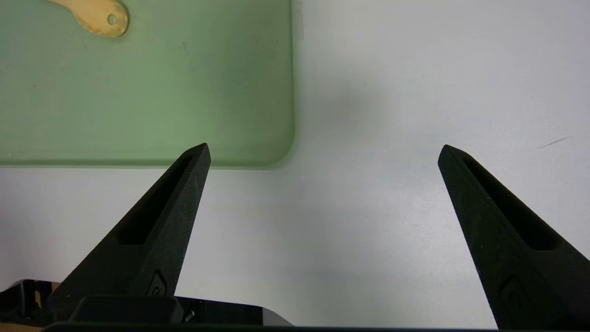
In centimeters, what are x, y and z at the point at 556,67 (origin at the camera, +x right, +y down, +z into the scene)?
(19.2, -7.5, 22.0)

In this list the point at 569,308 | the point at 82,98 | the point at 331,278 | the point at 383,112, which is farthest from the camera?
the point at 82,98

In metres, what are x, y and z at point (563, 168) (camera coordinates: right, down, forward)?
(0.205, 0.000, 0.228)

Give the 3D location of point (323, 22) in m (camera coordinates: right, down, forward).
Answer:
(0.022, -0.121, 0.249)

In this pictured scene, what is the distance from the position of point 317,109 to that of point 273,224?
0.115 metres

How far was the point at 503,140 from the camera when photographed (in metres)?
0.234

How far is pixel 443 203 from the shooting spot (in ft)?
0.822

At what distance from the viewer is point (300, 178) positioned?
27.3cm

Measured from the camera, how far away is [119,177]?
0.314 meters

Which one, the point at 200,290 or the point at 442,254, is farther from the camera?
the point at 200,290

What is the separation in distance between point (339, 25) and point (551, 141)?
189 mm

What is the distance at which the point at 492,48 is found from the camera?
226 millimetres

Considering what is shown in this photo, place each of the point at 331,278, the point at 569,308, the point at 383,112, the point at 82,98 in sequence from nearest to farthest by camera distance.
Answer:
the point at 569,308 → the point at 383,112 → the point at 331,278 → the point at 82,98

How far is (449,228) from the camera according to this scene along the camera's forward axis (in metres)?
0.252

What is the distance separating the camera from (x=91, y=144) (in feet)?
1.028

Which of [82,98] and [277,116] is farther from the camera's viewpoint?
[82,98]

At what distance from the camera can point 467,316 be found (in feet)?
0.853

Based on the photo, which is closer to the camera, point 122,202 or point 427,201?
point 427,201

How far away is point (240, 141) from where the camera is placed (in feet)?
0.914

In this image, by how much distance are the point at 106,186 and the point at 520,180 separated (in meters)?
0.392

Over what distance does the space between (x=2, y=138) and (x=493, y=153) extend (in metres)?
0.502

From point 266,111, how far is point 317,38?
0.076m

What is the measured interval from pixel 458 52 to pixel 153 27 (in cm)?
26.8
